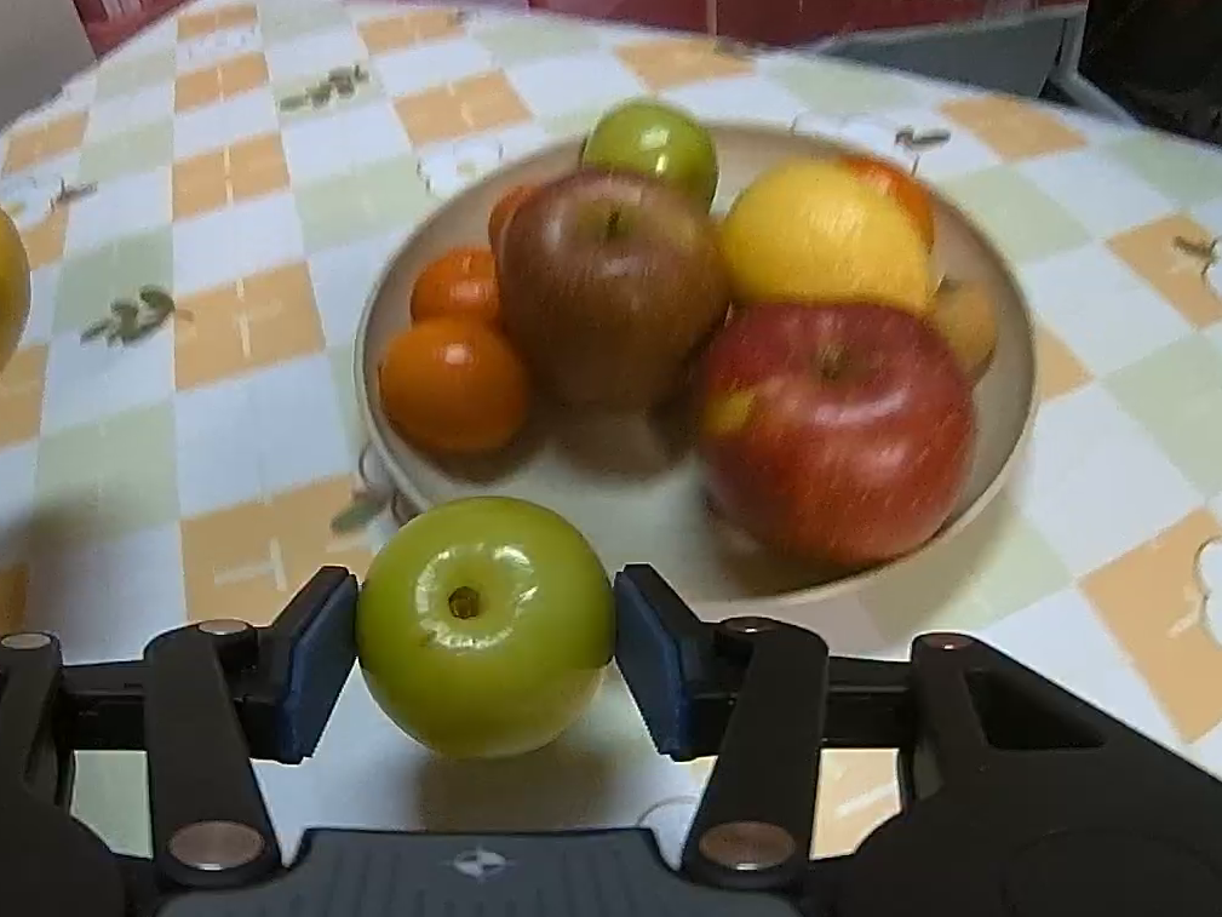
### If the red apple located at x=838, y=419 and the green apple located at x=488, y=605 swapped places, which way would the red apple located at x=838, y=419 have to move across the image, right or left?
Left.

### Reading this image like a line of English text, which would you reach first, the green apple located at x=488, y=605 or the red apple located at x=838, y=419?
The green apple.

